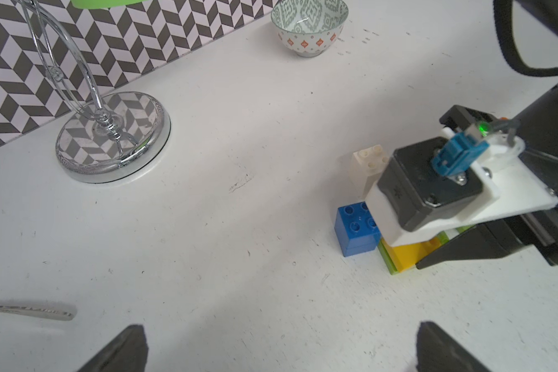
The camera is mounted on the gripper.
Operator: What is the fingertip distance to the blue brick at (357, 231)?
Robot: 17 cm
